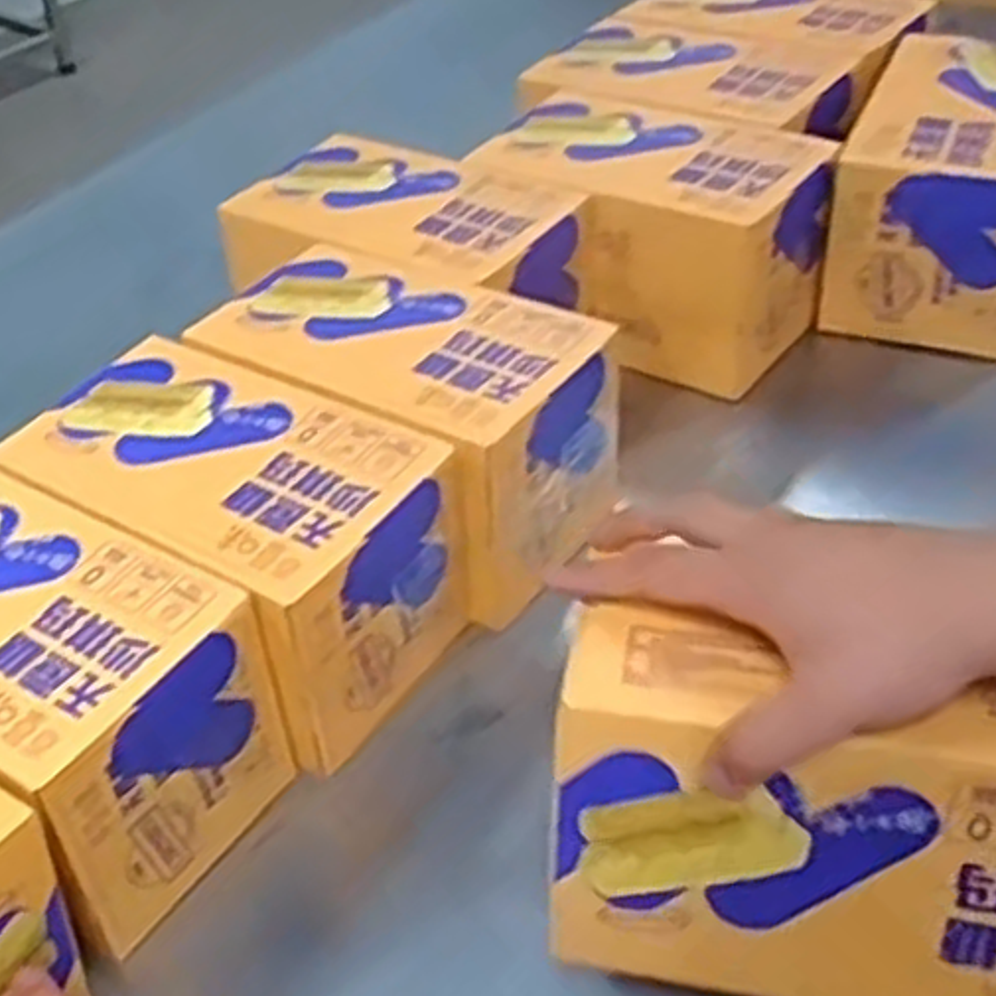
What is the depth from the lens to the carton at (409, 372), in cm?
76.2
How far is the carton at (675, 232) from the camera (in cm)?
91.2
